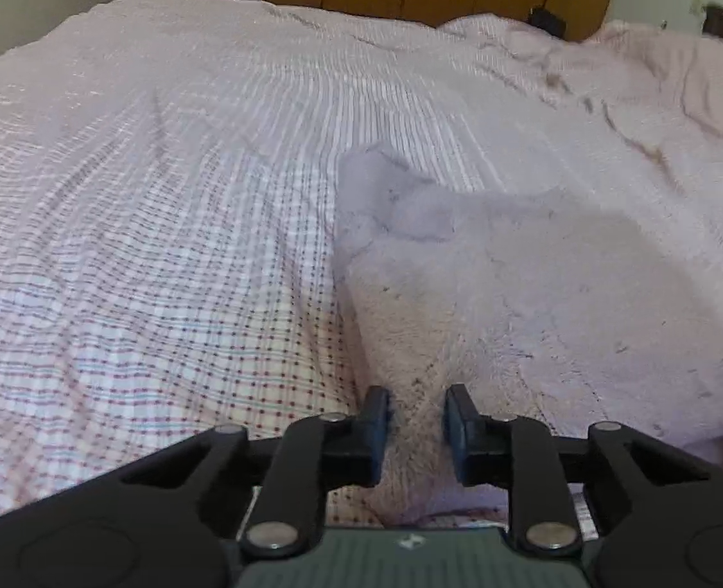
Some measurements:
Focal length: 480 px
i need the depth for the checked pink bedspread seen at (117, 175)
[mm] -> That's 329 mm.
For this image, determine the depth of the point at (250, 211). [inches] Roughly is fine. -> Close to 12 in.
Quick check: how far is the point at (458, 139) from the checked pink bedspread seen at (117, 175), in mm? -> Straight line: 353 mm.
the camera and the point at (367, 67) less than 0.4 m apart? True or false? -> False
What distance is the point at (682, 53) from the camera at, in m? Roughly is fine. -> It's about 1.07 m away.
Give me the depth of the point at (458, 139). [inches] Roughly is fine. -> I'd say 20 in.
